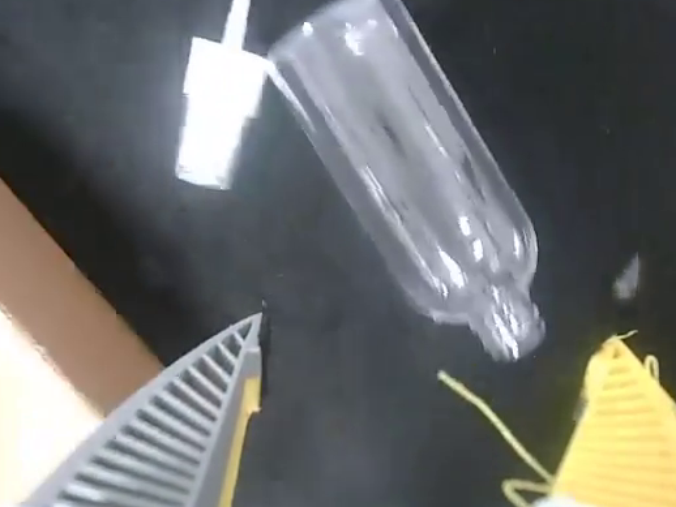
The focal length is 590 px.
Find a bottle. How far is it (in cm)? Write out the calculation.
Position in the image: (381, 115)
Opposite edges: (320, 11), (524, 352)
Apparent size = √((524 − 320)² + (352 − 11)²) = 397 px
True size ≈ 13.2 cm
Depth = focal length × true size / apparent size = 590 × 13.2 / 397 = 19.6 cm
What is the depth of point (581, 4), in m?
0.185
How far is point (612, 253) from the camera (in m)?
0.195
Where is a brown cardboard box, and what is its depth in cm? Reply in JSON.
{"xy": [1, 411], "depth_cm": 22.2}
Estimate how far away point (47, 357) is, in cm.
16.5
